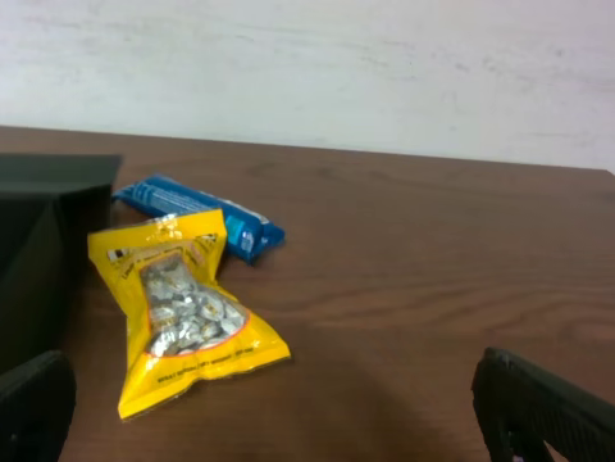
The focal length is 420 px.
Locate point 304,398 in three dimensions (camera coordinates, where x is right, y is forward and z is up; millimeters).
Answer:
(-3, 276, -110)

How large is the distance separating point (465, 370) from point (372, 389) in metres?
0.076

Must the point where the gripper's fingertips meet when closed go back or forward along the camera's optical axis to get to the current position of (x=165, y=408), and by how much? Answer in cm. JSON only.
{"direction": "forward", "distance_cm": 15.9}

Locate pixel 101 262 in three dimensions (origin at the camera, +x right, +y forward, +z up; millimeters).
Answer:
(-158, 305, -24)

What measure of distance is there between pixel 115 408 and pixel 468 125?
572 millimetres

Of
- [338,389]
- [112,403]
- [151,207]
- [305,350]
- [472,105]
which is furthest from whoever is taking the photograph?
[472,105]

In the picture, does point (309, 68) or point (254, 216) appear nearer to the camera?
point (254, 216)

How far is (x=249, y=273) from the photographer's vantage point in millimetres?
370

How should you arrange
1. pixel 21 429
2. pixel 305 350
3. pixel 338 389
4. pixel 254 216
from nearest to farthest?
pixel 21 429 → pixel 338 389 → pixel 305 350 → pixel 254 216

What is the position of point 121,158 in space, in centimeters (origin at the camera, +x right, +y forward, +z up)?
(-24.2, 51.8, 9.4)

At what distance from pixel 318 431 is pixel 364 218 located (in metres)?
0.260

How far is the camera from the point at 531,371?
0.275ft

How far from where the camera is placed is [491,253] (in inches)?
17.60

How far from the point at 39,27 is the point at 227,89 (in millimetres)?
253

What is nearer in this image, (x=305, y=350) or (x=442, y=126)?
(x=305, y=350)

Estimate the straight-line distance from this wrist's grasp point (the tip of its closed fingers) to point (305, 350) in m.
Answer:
0.220

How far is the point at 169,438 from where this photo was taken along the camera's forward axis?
239 mm

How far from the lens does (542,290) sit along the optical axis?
407 millimetres

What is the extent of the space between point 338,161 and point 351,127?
57mm

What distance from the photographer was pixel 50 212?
0.940 ft

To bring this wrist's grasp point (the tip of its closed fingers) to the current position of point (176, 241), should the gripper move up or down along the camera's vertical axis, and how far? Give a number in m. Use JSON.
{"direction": "up", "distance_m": 0.026}

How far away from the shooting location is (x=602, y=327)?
1.234ft

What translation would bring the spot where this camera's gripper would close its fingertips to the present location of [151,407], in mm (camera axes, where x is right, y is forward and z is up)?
(-86, 152, -73)

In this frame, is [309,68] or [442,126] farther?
[442,126]

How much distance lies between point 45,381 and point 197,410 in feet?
0.641

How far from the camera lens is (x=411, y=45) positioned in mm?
552

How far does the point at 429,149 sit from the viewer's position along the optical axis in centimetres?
63.5
